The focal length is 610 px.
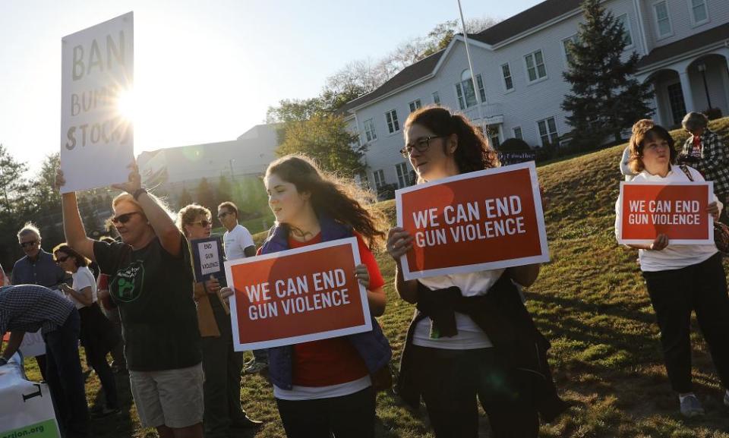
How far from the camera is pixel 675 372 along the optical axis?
4785 mm

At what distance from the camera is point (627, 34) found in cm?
3070

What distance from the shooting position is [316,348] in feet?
10.3

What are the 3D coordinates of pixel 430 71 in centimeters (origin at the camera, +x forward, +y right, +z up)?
(3950, 423, 949)

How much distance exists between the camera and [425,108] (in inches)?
127

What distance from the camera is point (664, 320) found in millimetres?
4719

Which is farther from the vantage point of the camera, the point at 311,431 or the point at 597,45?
the point at 597,45

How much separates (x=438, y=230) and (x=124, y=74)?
2.16 metres

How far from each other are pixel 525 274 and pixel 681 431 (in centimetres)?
257

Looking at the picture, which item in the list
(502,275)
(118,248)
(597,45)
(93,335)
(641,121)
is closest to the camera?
(502,275)

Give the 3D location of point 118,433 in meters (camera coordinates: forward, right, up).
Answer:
(7.25, -2.91, -2.54)

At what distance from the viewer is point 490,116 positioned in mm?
35875

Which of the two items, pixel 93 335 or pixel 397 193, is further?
pixel 93 335

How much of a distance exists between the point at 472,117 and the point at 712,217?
32243 mm

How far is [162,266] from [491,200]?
220cm

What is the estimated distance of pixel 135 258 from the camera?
406 centimetres

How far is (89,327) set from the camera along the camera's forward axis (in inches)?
333

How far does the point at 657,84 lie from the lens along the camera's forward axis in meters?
31.2

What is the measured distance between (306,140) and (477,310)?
42.4 meters

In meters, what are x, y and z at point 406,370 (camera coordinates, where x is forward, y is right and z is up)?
(3.09, 0.21, -0.77)

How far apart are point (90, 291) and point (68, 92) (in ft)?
16.7

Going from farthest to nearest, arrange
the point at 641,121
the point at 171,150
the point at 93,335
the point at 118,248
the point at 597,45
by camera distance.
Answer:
the point at 171,150 → the point at 597,45 → the point at 93,335 → the point at 641,121 → the point at 118,248

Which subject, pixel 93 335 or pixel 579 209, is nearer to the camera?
pixel 93 335
